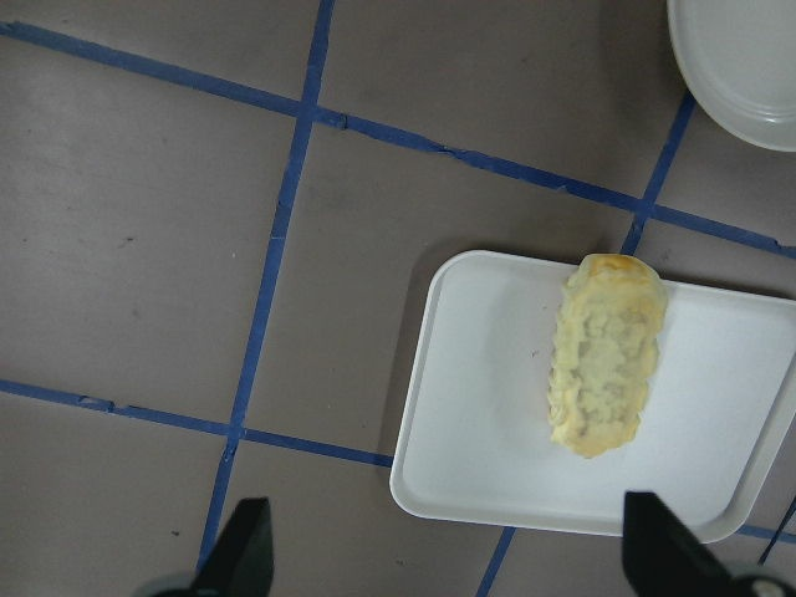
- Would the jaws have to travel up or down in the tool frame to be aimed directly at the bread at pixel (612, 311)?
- up
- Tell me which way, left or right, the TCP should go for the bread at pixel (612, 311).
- right
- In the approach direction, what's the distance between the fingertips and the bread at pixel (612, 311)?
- about 20.9 cm
